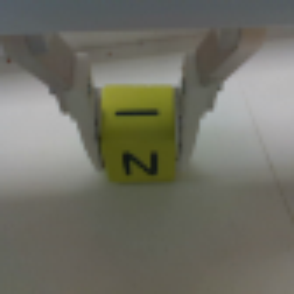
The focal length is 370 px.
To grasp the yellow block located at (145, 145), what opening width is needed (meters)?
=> 0.033 meters.
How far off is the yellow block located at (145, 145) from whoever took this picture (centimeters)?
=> 17.0 centimeters.
